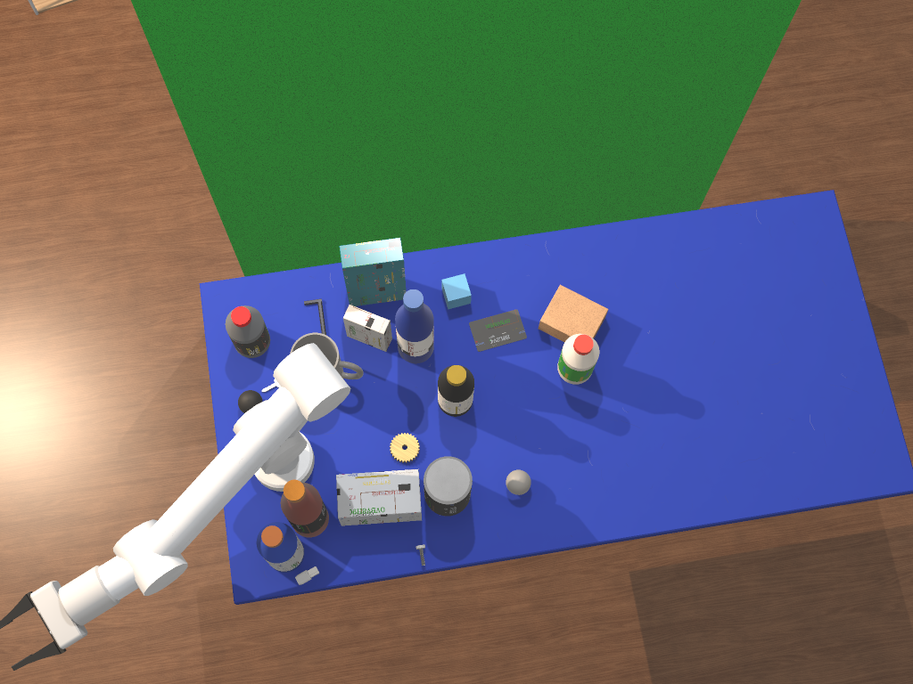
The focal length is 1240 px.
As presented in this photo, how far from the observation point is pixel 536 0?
2.057 meters

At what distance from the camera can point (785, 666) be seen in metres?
2.783

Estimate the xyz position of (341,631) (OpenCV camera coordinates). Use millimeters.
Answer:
(-261, 655, 2792)

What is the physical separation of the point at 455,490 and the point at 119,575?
50.5cm

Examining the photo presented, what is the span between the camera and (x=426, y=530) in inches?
77.04

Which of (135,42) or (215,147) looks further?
(135,42)

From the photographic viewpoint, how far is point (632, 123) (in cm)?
254.6

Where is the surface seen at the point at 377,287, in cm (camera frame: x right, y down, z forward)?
(-12.8, -8.9, 200.2)

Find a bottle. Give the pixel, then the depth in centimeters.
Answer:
(304, 508), 179.3 centimeters

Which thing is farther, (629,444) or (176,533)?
(629,444)

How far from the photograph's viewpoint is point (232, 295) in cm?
207.5

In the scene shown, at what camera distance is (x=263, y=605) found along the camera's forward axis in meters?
2.808

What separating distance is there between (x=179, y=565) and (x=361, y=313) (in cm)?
47.9

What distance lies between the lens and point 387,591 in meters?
2.822

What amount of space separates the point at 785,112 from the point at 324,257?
4.149 feet

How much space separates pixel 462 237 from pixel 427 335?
3.530ft

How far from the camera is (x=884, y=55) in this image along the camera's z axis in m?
3.275

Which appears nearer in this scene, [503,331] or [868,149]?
[503,331]
